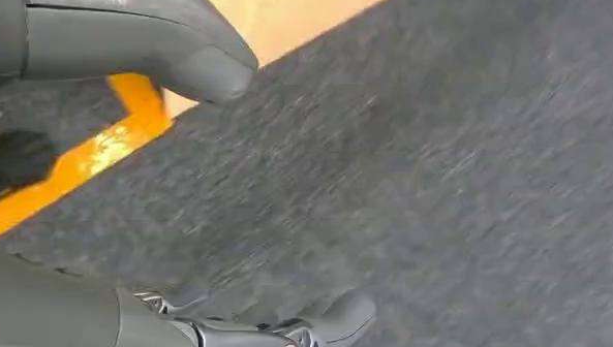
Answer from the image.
Input: Estimate how far the spot at column 46, row 138 lies from the spot at column 369, row 213 in the physical scene.
Output: 59.9 cm.
Input: Has the spot at column 581, row 92 got more than 80 cm of space between it and the camera? Return a boolean.
Output: True
Input: depth of the spot at column 369, row 213 relative to the spot at column 46, row 138, how much more
Output: 14.0 cm.
Input: If you measured straight from the spot at column 581, row 92 to the spot at column 327, row 257 with a ruler, what would you get?
Output: 72.5 cm.
Input: Guess how far the spot at column 327, row 257 is from the lens.
Output: 82.2 cm.
Input: Tell me the distance from the viewpoint to the spot at column 304, row 176.
Output: 84.7 cm.
Input: What depth does the camera see the spot at column 233, row 239 at?
Output: 78.1 cm.
